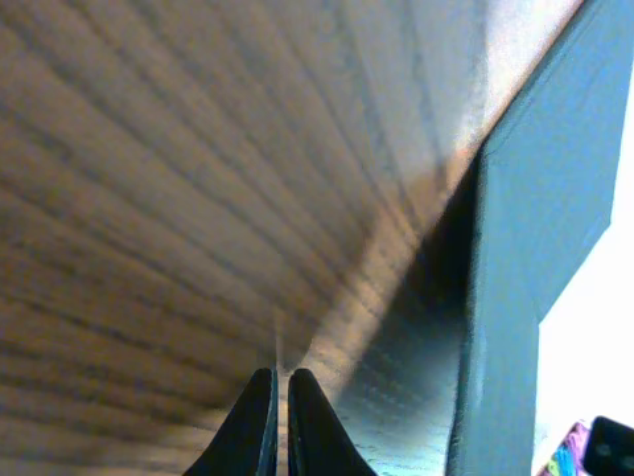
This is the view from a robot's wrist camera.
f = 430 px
1. From where this photo was taken, how far away is pixel 591,31? A rough figure will do.
14 centimeters.
2. How far is pixel 94,274 from me, looking through this camera? A rough figure will do.
6 centimeters from the camera.
3. whats closer to the camera pixel 190,288 or pixel 326,282
Pixel 190,288 sits closer.
4. Range to pixel 230,188? A rough figure will do.
7 centimeters from the camera.
5. What is the Euclidean distance between pixel 230,188 and pixel 164,388? A rough figure will do.
It's about 4 centimeters.
6. Estimate the distance that separates pixel 591,31 and pixel 94,274. A rough figure will do.
Best guess: 16 centimeters.
7. Next, the distance between pixel 326,282 and pixel 190,288. A rough figure will do.
~4 centimeters
